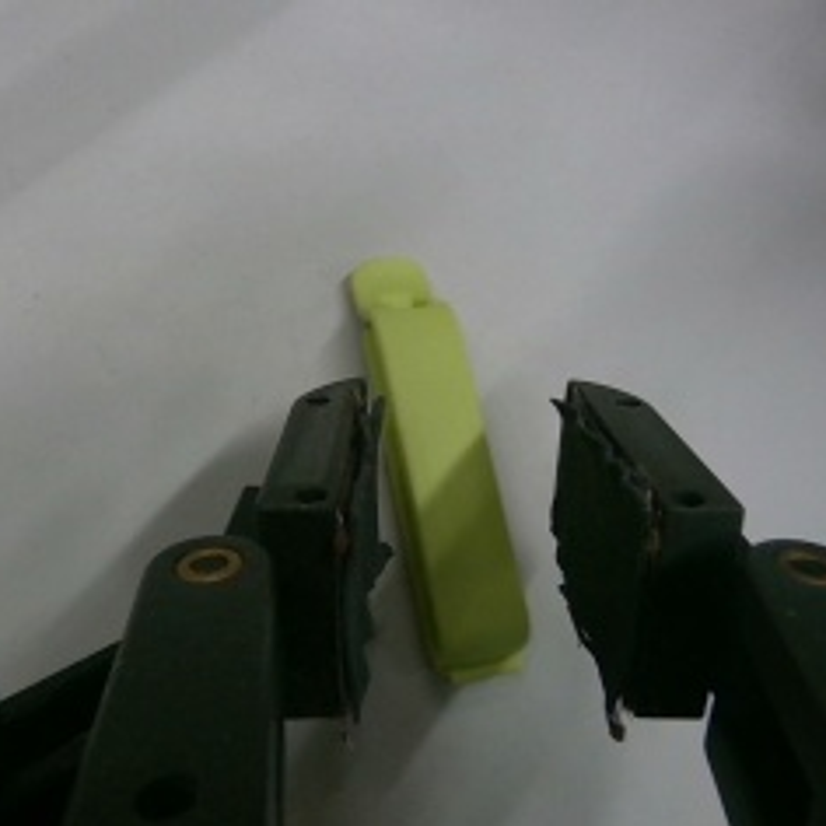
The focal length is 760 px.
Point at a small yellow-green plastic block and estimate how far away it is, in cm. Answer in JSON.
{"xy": [439, 463], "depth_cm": 10.7}
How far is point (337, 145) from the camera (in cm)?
13.8
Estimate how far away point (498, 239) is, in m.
0.138
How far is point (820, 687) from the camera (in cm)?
5.5
